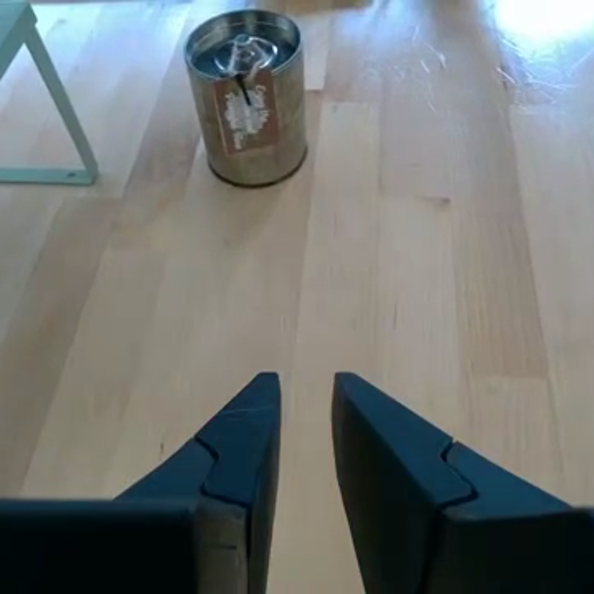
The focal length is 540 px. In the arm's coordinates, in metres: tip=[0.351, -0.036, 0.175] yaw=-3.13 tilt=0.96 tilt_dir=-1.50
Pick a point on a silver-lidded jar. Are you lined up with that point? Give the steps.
Silver-lidded jar: at (243, 51)
Going straight down, the gripper lands at: (309, 555)
Offset right in the picture: about -0.024 m
Offset up in the picture: about 0.266 m
Picture right, in the arm's axes = (cos(yaw), sin(yaw)) = (cos(-3.13), sin(-3.13)) = (-1.000, -0.012)
Picture up, in the arm's axes = (-sin(yaw), cos(yaw)) = (0.012, -1.000)
Move = offset right * picture right + offset up * picture up = -0.024 * (-1.000, -0.012) + 0.266 * (0.012, -1.000) = (0.027, -0.266) m
New position = tip + move = (0.351, -0.036) + (0.027, -0.266) = (0.378, -0.302) m
Distance to move = sqrt(0.027^2 + (-0.266)^2) = 0.267 m
Lined up (within 0.02 m)? 0.267 >= 0.02, so no
